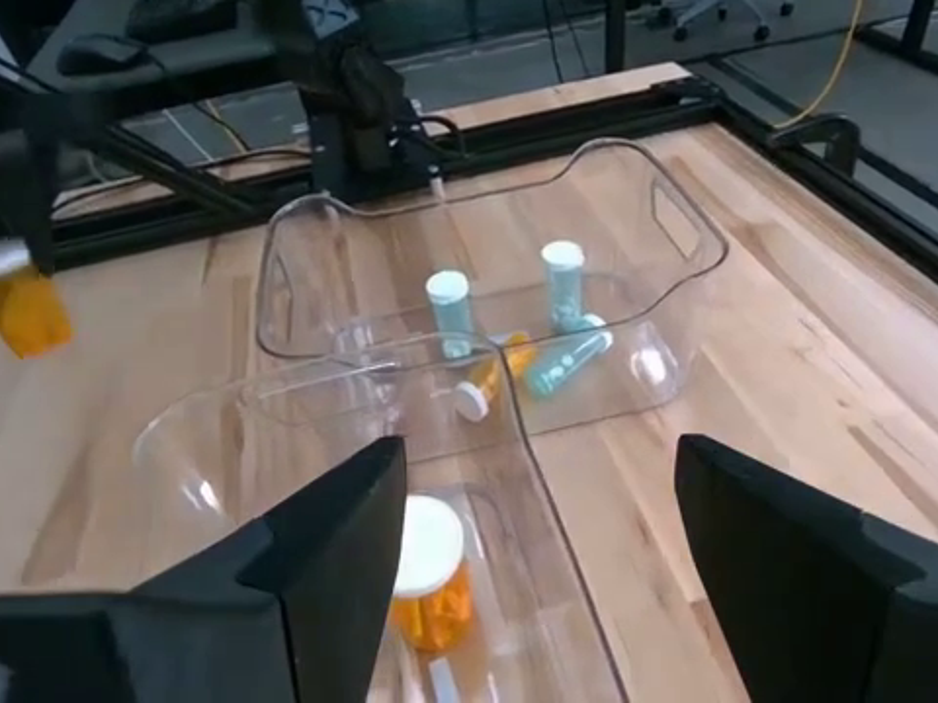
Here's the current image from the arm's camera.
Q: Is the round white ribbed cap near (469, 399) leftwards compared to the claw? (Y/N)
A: Y
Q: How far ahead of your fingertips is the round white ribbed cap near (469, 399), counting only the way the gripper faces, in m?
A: ~0.266 m
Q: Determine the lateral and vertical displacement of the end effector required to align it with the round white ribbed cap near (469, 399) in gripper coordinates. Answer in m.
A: 0.023 m to the left / 0.111 m down
